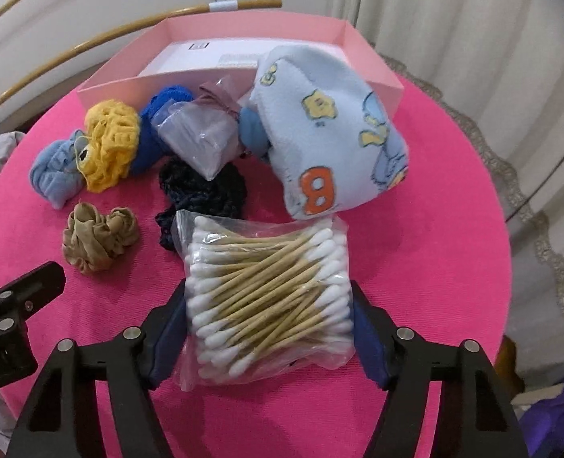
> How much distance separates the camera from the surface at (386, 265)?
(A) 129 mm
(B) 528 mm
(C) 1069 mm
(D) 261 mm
A
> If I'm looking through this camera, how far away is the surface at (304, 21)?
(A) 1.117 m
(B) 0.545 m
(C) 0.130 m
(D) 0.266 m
D
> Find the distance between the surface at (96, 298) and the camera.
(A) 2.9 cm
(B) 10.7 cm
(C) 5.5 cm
B
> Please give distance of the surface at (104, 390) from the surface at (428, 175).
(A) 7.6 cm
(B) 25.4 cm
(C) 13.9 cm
B
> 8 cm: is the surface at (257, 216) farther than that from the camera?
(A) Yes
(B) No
A
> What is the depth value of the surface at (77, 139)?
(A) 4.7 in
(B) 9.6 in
A
